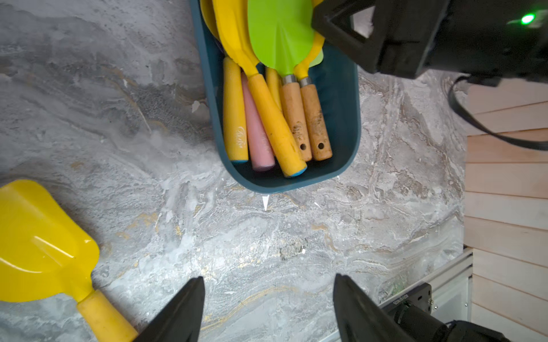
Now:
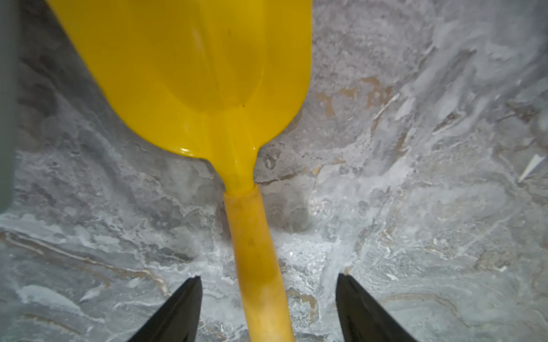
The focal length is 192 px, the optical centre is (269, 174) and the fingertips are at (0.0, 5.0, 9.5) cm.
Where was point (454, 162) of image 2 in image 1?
[217, 221]
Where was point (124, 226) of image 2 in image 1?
out of view
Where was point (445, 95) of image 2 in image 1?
[187, 201]
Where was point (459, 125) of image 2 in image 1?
[206, 207]
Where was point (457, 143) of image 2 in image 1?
[211, 214]
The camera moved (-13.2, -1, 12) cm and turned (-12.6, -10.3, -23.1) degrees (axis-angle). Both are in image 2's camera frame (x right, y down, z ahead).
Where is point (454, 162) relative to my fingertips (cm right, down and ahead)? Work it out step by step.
In image 1: (217, 221)
Lens distortion: small
Without the rotation = (217, 221) rotated by (12.6, 10.3, 23.1) degrees = (247, 162)
Parallax in x = 247 - 454 = -207 px
Pixels from centre = 247 - 269 = -22 px
Depth = (focal length · move right - pixels from centre · move ahead) / parallax = (192 · (-13.2) - (-22) · 12) / (-207) = (-2534.4 - (-264)) / (-207) = -2270.4 / (-207) = 11.0 cm
Right of the camera = (x - centre x) · depth / focal length = (454 - 269) · 11.0 / 192 = 10.6 cm
Down from the camera = (y - centre y) · depth / focal length = (162 - 174) · 11.0 / 192 = -0.7 cm
From the fingertips = (right, down, depth) - fingertips = (10.6, -0.7, 11.0) - (0.0, 5.0, 9.5) = (10.6, -5.7, 1.5) cm
Between the fingers? no
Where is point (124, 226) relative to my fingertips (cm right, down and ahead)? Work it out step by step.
In image 1: out of view, so can't triangulate
Depth by eye ≈ 9.1 cm
Right of the camera ≈ -6.8 cm
Down from the camera ≈ 2.3 cm
From the fingertips = (right, down, depth) - fingertips = (-6.8, 2.3, 9.1) - (0.0, 5.0, 9.5) = (-6.8, -2.7, -0.4) cm
Between the fingers? no
